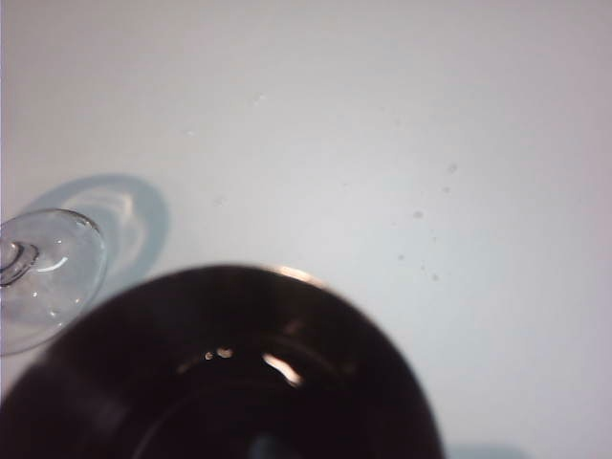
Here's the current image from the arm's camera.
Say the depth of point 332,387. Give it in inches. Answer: 6.4 in or so.
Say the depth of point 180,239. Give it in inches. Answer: 8.1 in or so.
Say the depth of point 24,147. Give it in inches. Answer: 9.9 in or so.
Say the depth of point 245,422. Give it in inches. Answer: 6.2 in or so.
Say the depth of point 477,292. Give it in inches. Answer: 7.1 in or so.
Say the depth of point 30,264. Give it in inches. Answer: 7.5 in or so.
